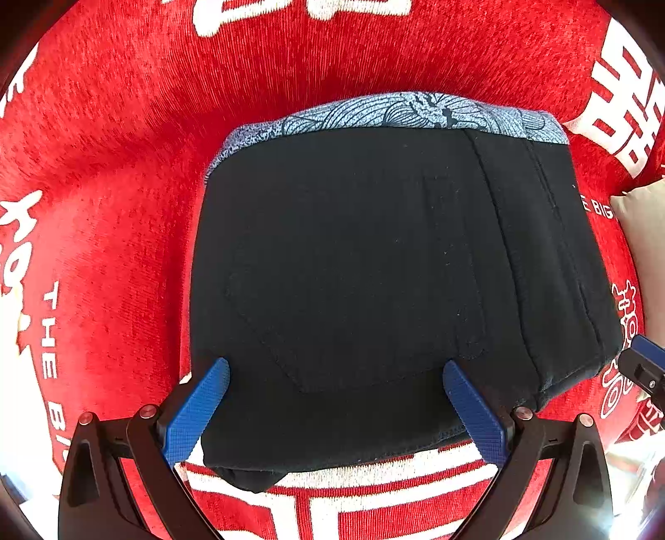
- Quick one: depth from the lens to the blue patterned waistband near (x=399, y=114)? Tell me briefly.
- That's 11 cm.
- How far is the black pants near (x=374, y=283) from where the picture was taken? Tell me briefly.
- Somewhere near 11 cm.
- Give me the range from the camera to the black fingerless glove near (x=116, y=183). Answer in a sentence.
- The camera can't see the black fingerless glove from here.
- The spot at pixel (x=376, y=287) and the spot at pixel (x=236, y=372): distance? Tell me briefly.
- roughly 7 cm
